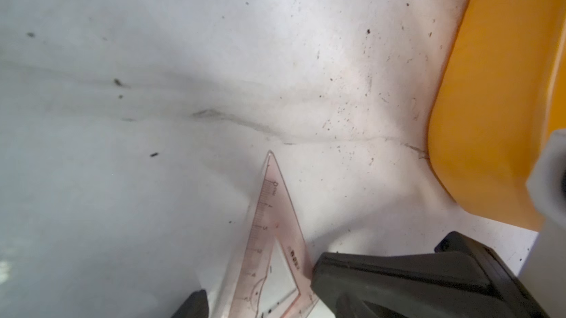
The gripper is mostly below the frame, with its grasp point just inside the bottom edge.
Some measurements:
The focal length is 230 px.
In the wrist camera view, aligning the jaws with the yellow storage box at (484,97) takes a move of 14.1 cm right and 6.2 cm up.
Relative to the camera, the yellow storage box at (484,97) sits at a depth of 15.4 cm.
